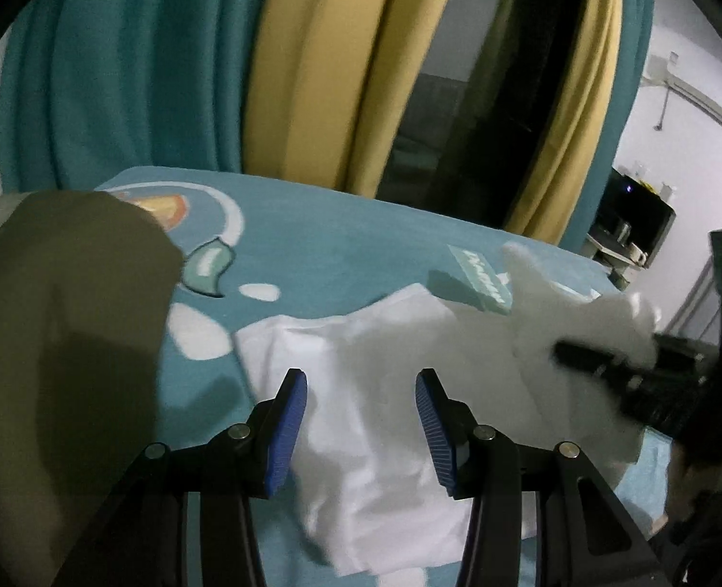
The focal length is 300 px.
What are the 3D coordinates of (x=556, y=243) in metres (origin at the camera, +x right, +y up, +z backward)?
(0.725, 0.190, -0.914)

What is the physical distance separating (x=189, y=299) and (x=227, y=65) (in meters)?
0.349

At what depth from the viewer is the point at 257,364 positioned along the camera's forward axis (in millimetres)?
169

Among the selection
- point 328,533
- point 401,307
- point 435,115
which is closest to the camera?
point 328,533

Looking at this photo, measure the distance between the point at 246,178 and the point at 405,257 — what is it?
28.6cm

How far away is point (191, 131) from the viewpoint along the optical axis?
0.353m

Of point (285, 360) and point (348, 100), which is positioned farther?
point (348, 100)

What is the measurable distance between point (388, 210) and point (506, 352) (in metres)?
0.306

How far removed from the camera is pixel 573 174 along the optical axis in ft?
2.490

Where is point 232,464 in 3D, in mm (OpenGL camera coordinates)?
(-32, -42, -60)

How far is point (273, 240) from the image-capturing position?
313mm

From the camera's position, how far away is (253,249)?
0.946 ft

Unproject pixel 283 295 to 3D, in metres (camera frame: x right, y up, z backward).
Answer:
(-0.067, -0.002, -0.251)

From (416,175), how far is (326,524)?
128.5 centimetres

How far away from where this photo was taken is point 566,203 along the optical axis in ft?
2.692

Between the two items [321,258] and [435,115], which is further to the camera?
[435,115]

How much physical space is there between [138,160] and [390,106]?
445 mm

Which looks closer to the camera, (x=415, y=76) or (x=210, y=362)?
(x=210, y=362)

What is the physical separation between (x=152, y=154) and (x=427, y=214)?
50.6cm

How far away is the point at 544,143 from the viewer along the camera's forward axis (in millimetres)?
814

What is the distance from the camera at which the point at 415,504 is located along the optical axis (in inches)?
5.30

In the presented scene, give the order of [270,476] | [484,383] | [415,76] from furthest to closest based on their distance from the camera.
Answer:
1. [415,76]
2. [484,383]
3. [270,476]

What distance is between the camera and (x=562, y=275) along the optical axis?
480 millimetres
